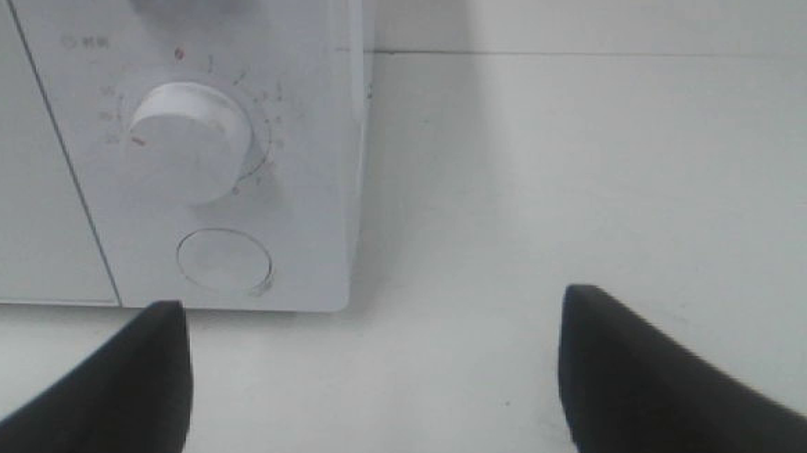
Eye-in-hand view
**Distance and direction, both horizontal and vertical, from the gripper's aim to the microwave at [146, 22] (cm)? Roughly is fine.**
left: 6 cm; up: 4 cm

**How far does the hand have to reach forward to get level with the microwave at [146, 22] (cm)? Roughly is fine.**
~10 cm

